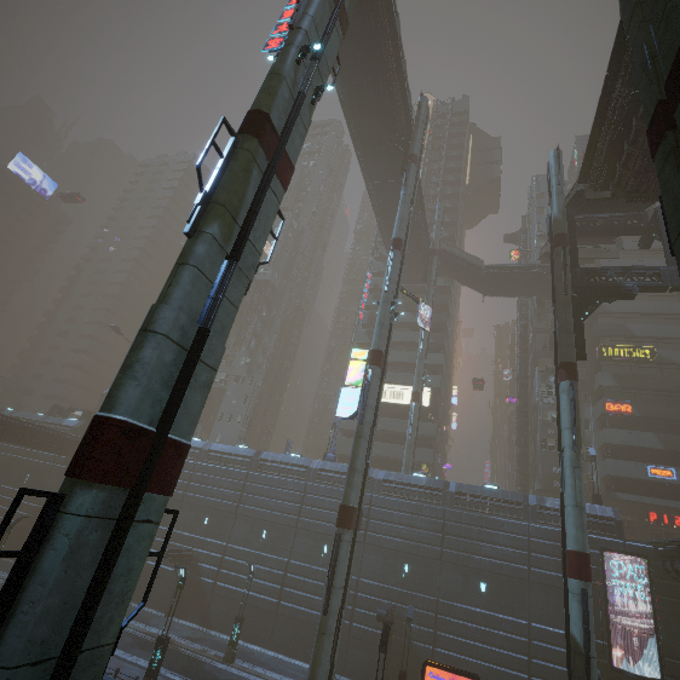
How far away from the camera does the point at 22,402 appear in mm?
72026

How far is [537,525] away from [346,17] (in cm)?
3276

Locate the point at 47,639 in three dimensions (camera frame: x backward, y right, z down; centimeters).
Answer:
(-633, -451, 462)

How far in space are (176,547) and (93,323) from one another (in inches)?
2315

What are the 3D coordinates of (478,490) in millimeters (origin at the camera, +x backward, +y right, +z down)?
(-30735, 11136, 11970)

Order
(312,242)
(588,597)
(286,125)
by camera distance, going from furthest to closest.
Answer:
(312,242) > (588,597) > (286,125)

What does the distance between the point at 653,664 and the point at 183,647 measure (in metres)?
29.7

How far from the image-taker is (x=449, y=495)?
30.9 m

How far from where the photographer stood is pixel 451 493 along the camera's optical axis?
31.0 m

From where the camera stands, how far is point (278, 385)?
215 ft

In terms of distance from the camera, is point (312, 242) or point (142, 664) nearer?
point (142, 664)

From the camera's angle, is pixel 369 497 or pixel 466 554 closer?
pixel 466 554

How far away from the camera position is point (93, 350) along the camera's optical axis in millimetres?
74890

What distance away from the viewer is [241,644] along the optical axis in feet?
98.1

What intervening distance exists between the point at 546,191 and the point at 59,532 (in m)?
64.4

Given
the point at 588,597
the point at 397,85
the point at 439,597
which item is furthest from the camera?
the point at 397,85

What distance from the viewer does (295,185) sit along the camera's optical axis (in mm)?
76141

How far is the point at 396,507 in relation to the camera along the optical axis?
103 feet

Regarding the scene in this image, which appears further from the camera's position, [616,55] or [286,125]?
[616,55]

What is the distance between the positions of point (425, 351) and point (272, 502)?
20.6 meters

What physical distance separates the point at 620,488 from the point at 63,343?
295 feet

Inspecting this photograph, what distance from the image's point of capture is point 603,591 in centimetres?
2508

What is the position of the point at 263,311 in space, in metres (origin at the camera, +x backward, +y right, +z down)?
(-64.74, -12.57, -4.85)
